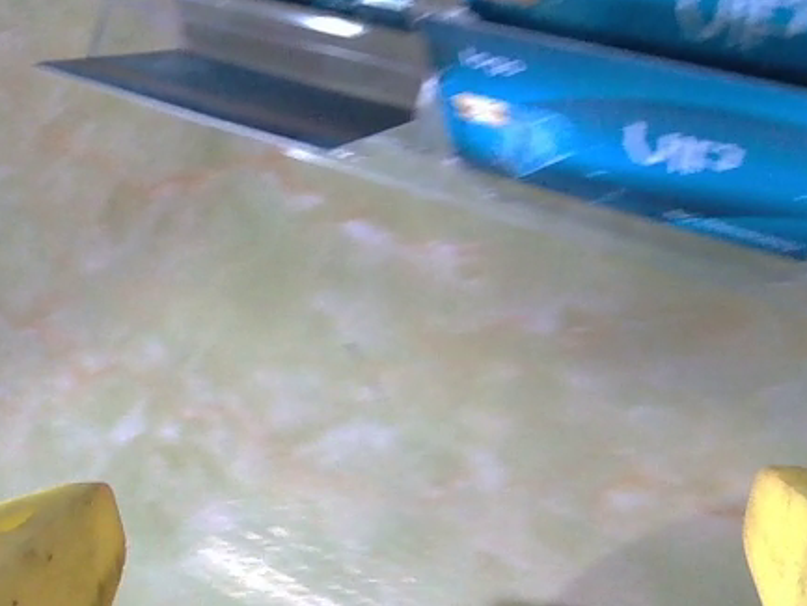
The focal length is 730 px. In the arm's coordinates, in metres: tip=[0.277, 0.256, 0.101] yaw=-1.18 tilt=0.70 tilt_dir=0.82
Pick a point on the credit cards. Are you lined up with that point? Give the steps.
Credit cards: pixel (658, 133)
Going straight down, the gripper lands at: (553, 442)
Error right in the picture ≈ 0.031 m
Error up in the picture ≈ 0.062 m
Picture right, in the arm's axes = (cos(yaw), sin(yaw)) = (cos(-1.18), sin(-1.18)) = (0.381, -0.925)
Picture up, in the arm's axes = (-sin(yaw), cos(yaw)) = (0.925, 0.381)
Move = error right × picture right + error up × picture up = 0.031 × (0.381, -0.925) + 0.062 × (0.925, 0.381) = (0.069, -0.005) m
New position = tip + move = (0.277, 0.256) + (0.069, -0.005) = (0.346, 0.251) m
Distance to move = √(0.069² + (-0.005)²) = 0.069 m
Lined up (within 0.02 m)? 0.069 ≥ 0.02, so no
